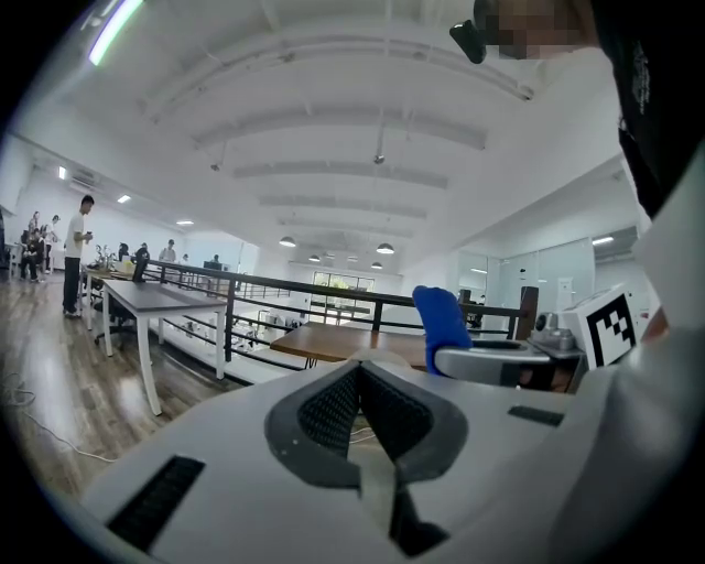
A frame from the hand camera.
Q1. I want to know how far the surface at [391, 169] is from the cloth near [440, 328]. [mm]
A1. 3878 mm

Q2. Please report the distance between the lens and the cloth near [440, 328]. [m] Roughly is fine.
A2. 0.15 m

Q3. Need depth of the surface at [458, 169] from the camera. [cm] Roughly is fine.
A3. 266 cm

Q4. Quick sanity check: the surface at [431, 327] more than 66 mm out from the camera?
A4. Yep

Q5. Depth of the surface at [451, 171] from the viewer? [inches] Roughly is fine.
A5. 110 in

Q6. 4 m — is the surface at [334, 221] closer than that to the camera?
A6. Nope

